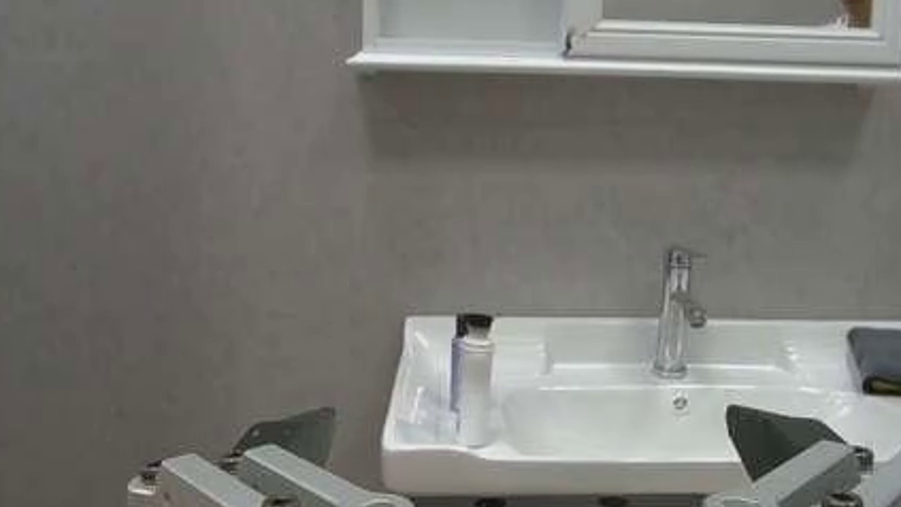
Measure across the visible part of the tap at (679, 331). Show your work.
Physical span ≈ 19.2 cm
Edges: (675, 377), (689, 250)
Span in pixels = √((689 - 675)² + (377 - 250)²) = 128 px
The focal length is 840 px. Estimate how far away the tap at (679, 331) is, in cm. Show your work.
Depth = focal length × physical span / span in pixels = 840 × 19.2 / 128 = 126.0 cm
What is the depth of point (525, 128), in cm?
123.4
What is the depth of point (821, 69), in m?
1.14
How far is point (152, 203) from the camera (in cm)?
121.4
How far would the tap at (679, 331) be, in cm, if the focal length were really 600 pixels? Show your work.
Depth = focal length × physical span / span in pixels = 600 × 19.2 / 128 = 90.0 cm
